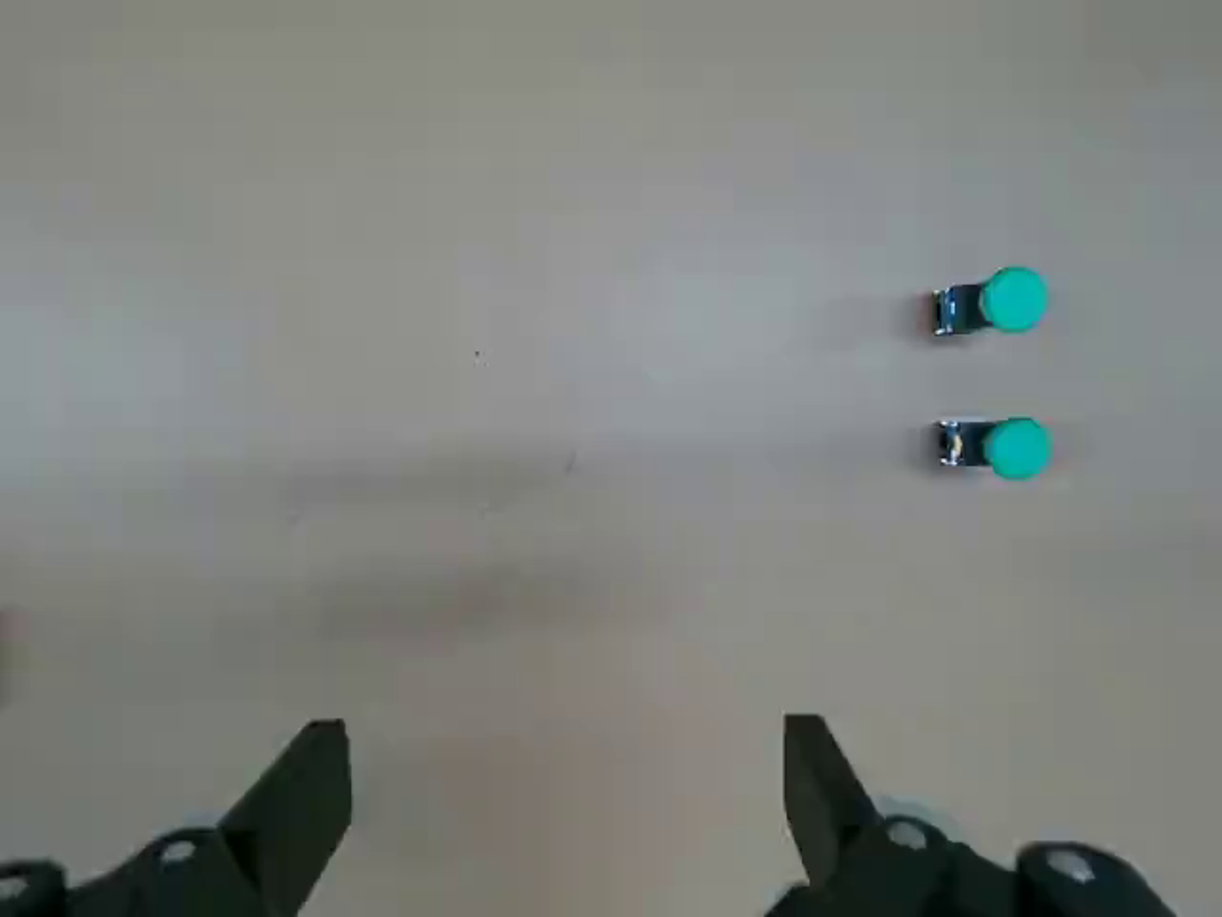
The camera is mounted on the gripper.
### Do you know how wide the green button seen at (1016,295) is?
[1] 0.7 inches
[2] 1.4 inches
2

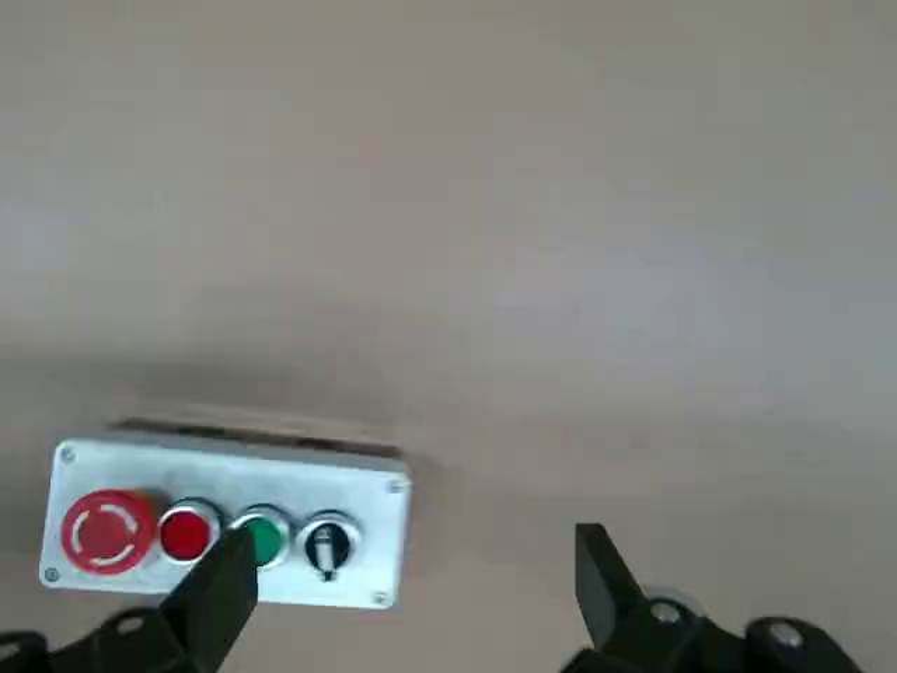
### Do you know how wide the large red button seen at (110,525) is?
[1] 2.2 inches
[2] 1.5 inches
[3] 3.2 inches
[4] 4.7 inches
2

